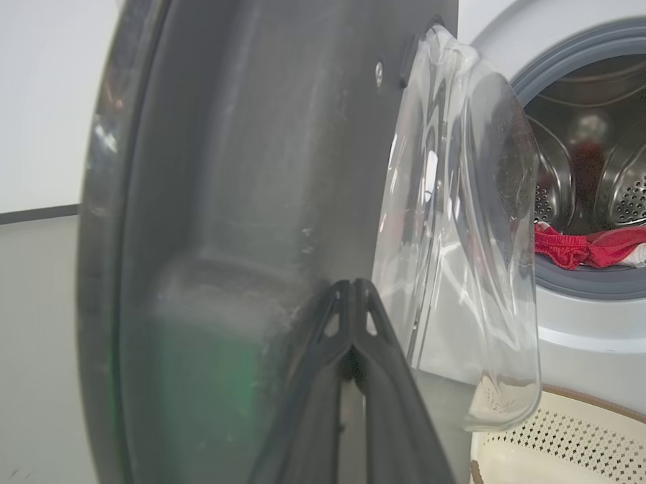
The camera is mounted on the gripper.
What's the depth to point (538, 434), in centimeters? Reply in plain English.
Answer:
The camera is separated from point (538, 434) by 53.6 cm.
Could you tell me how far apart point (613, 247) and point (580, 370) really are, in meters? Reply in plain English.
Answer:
The 3D distance between point (613, 247) and point (580, 370) comes to 0.190 m.
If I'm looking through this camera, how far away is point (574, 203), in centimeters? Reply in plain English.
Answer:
Point (574, 203) sits 70.3 cm from the camera.
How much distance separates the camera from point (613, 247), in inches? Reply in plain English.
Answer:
The z-distance from the camera to point (613, 247) is 18.3 in.
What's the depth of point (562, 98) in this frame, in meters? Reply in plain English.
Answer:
Point (562, 98) is at a depth of 0.647 m.
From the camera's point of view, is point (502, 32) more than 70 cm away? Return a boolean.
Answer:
false
